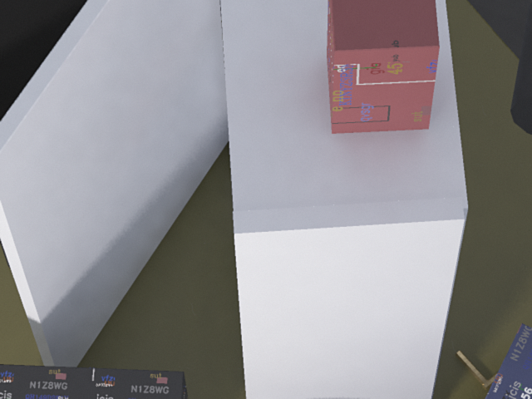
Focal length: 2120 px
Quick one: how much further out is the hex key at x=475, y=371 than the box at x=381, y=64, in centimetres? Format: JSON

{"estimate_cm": 55}

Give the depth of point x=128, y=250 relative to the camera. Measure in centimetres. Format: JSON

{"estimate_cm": 193}

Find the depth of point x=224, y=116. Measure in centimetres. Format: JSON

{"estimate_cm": 200}

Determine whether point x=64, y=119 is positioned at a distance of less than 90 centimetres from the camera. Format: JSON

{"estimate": false}

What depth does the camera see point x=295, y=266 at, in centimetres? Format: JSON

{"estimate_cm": 154}

